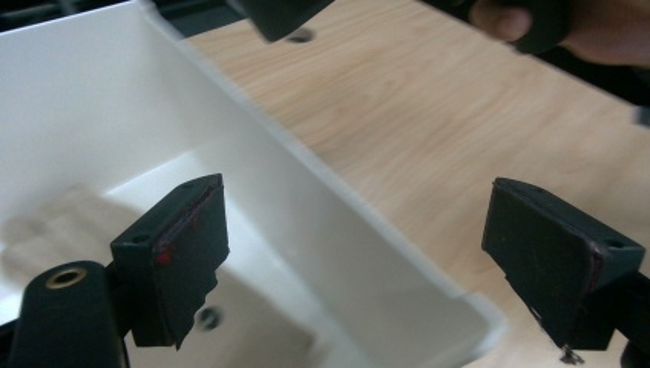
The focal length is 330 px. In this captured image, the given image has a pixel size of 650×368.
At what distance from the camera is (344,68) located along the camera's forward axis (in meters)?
0.45

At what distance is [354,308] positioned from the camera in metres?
0.21

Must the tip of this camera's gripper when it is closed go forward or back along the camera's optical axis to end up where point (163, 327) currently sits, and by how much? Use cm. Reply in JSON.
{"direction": "back", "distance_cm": 4.6}

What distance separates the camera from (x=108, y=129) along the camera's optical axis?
266 mm

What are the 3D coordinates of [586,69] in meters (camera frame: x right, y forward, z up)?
(0.398, 0.503, 0.175)

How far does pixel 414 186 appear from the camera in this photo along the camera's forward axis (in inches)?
13.09

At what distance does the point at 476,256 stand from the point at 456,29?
1.348 feet

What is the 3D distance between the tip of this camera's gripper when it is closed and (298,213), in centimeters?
9.6

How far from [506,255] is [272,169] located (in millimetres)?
143

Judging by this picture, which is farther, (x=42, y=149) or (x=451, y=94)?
(x=451, y=94)

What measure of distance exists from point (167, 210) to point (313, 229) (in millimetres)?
127

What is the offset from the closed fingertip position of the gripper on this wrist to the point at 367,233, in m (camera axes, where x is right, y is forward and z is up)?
(0.010, 0.041, -0.016)

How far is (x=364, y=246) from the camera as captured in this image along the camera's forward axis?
16.2 centimetres

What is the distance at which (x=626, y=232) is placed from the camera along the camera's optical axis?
1.027 ft

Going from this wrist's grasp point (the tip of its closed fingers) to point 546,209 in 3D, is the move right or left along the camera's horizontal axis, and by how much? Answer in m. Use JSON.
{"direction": "right", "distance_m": 0.042}

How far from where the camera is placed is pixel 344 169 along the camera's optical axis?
1.115 ft

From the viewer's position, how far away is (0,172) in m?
0.23

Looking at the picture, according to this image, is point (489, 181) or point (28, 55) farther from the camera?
point (489, 181)

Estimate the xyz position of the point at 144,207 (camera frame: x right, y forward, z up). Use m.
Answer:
(-0.158, 0.291, -0.021)

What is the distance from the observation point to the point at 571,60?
513mm

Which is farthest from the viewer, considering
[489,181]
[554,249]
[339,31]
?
[339,31]

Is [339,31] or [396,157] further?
[339,31]

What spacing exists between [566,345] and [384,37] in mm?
512

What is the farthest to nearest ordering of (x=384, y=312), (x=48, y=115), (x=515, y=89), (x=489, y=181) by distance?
1. (x=515, y=89)
2. (x=489, y=181)
3. (x=48, y=115)
4. (x=384, y=312)

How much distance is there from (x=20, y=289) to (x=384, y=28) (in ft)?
1.76

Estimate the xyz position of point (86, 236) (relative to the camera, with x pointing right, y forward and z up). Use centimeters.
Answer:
(-18.5, 25.6, -4.1)

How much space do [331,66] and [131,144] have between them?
27.3 cm
